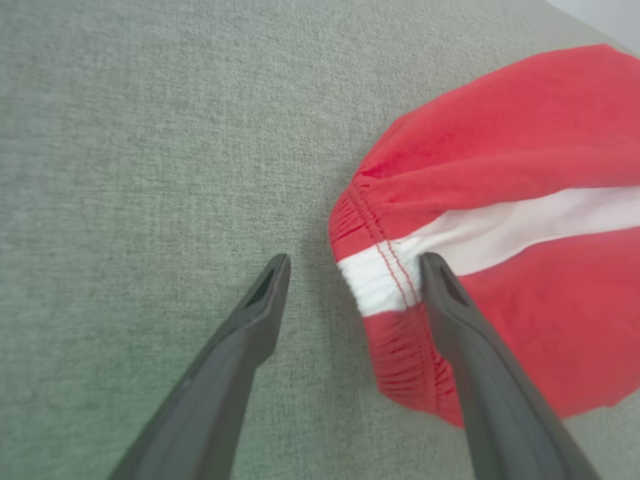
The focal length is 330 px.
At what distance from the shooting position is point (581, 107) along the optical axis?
15.1cm

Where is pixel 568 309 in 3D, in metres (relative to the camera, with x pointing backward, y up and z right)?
(-0.127, -0.030, 0.107)

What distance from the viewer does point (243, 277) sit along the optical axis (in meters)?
0.117

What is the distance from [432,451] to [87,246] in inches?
5.77

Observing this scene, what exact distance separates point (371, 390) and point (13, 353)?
0.112 meters

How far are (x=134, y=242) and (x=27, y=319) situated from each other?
0.035m

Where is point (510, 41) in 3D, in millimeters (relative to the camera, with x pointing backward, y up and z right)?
(-248, 159, 152)

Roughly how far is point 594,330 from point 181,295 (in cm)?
16.6

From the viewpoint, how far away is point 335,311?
4.89 inches

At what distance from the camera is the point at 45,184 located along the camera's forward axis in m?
0.106

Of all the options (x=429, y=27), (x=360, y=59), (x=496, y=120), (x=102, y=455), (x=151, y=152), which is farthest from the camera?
(x=429, y=27)

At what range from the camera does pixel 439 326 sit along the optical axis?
82 millimetres

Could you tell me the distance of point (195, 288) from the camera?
0.365 ft

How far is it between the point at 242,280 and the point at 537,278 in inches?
4.71

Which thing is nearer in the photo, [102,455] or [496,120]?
[102,455]

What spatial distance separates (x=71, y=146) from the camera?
0.367ft

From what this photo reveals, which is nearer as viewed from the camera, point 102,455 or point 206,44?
point 102,455

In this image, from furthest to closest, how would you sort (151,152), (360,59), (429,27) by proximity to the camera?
1. (429,27)
2. (360,59)
3. (151,152)

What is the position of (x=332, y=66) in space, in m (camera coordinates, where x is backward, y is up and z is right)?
(-0.162, 0.085, 0.006)

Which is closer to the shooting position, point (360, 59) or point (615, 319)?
point (615, 319)

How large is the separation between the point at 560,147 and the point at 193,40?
167 mm

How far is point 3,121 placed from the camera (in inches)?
4.26

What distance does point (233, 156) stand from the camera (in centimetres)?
12.9
